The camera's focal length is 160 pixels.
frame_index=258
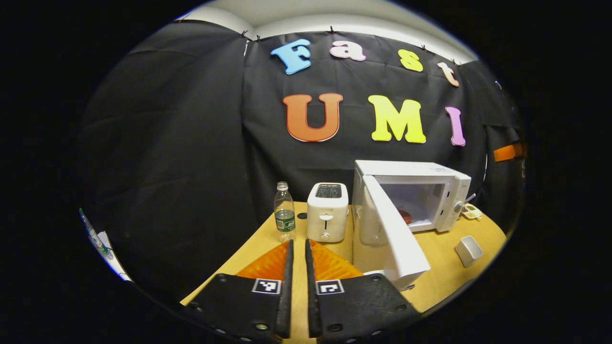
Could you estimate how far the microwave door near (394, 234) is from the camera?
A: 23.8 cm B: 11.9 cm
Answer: B
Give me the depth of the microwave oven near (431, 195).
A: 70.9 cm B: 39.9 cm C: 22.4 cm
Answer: B
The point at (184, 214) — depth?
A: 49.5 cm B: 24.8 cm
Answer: A
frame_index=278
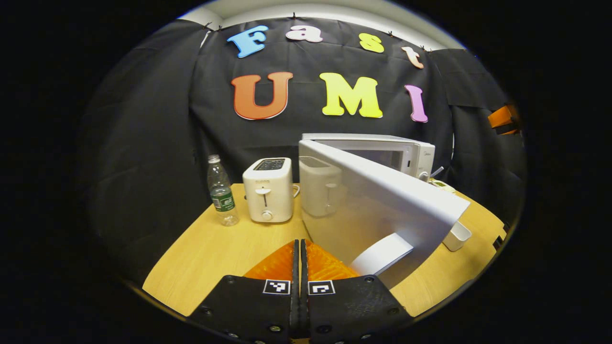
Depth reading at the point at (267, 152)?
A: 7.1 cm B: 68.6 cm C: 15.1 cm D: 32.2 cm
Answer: B
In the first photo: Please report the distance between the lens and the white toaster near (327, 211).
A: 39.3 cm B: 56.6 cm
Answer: A
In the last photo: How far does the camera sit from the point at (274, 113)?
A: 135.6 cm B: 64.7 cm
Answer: B
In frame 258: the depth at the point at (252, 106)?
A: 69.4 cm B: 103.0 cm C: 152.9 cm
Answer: A
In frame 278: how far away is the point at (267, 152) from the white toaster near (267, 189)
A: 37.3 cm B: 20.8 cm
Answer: A
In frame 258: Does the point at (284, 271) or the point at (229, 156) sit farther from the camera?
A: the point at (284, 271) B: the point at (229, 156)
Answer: B
